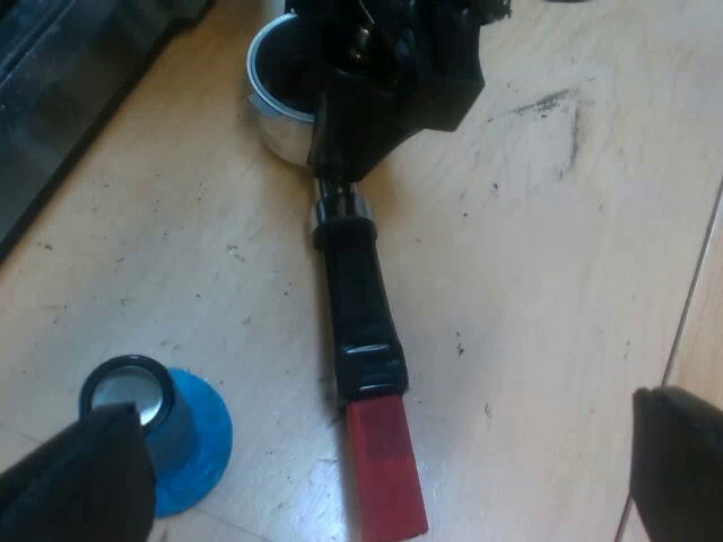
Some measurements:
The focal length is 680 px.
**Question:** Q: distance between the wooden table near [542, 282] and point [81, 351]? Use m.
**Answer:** Close to 0.187 m.

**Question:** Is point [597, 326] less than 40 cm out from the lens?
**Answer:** Yes

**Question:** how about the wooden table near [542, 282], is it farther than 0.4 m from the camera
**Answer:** No

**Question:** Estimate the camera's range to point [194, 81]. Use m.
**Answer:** The depth is 0.308 m.

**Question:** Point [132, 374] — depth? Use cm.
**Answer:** About 18.6 cm from the camera.

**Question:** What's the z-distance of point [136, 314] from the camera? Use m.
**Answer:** It's roughly 0.264 m from the lens.

